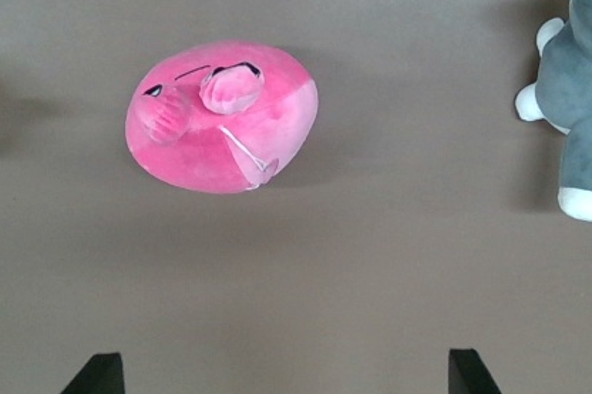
1. how far left-right is the toy @ column 221, row 115 relative to the hand
Answer in millimetres. A rough figure will do.
left: 73
2. on the wrist cam picture how far up or down is the toy @ column 221, row 115 from where the fingers aim
Answer in millimetres. A rough figure will do.
up: 61
3. How far must the jaws travel forward to reach the level of the toy @ column 221, row 115 in millimetres? A rough figure will do. Leave out the unit.
316
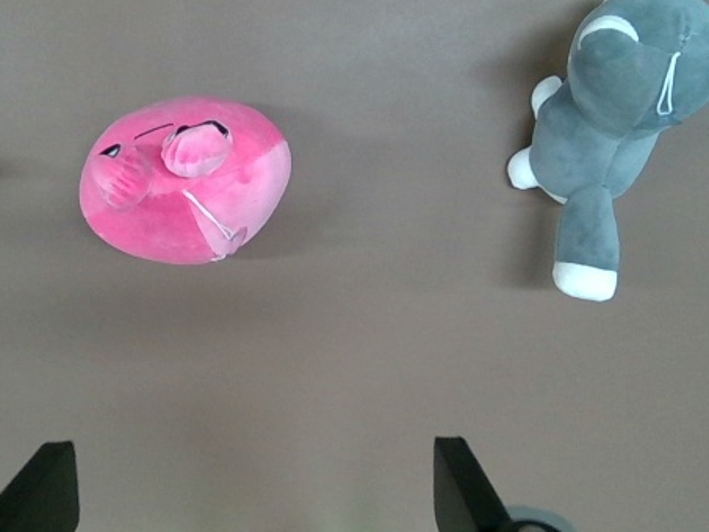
4. how far left-right is the toy @ column 187, row 176 relative to the hand
Answer in millimetres. A rough figure will do.
left: 67
5. on the wrist cam picture how far up or down is the toy @ column 187, row 176 from where the fingers aim
Answer in millimetres. A rough figure will do.
up: 66
6. How far must the jaws travel forward to reach the level of the toy @ column 187, row 176 in millimetres? A rough figure will do. Leave out the unit.
292
